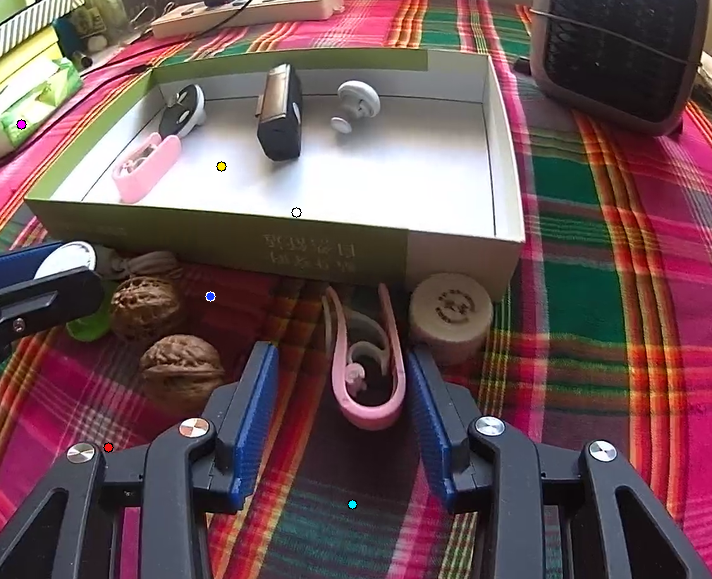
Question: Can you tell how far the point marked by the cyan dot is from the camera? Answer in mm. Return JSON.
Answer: {"result_mm": 107}

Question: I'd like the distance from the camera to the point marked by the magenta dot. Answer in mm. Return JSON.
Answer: {"result_mm": 254}

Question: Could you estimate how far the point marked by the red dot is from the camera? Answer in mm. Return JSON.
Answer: {"result_mm": 117}

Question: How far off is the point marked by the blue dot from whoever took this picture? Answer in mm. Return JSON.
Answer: {"result_mm": 152}

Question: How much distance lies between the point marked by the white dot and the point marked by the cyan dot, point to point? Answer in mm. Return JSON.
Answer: {"result_mm": 124}

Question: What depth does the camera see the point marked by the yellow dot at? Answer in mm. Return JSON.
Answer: {"result_mm": 199}

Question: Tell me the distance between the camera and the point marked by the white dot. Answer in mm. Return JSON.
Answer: {"result_mm": 174}

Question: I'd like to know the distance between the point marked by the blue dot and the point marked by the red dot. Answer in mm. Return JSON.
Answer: {"result_mm": 75}

